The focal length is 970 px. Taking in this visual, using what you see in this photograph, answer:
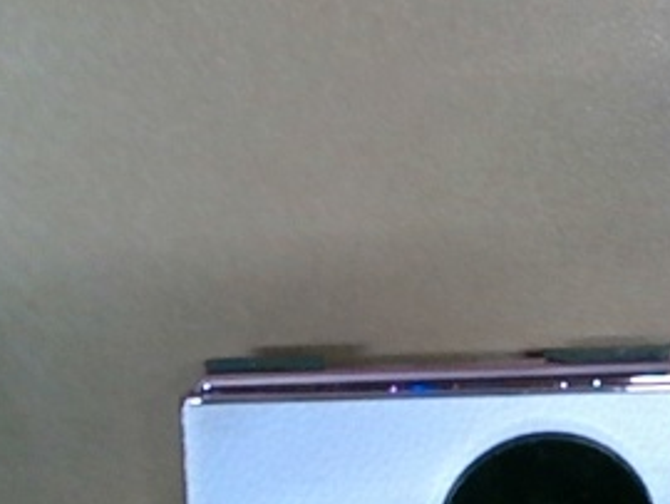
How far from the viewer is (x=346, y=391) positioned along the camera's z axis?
141 mm

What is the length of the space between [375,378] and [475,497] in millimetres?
22

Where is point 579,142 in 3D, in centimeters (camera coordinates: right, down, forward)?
(3.7, -1.7, 14.3)

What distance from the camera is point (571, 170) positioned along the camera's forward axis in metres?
0.144

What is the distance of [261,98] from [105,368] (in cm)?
4.7

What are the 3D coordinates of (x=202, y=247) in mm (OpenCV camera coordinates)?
(-19, -1, 151)

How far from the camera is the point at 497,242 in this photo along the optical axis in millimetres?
146

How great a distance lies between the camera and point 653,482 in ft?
0.440

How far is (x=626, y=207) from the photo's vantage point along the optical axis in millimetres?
143

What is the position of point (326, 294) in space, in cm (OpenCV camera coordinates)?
(-0.1, 0.6, 15.0)

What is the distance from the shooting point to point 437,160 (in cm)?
14.6

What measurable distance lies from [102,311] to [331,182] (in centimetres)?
3.9

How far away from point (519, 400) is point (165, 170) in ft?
0.206

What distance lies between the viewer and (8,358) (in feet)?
0.512

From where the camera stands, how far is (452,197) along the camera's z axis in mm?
146

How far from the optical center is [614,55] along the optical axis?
14.1 centimetres

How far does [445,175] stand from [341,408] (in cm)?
3.8

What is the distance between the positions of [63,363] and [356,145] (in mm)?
55
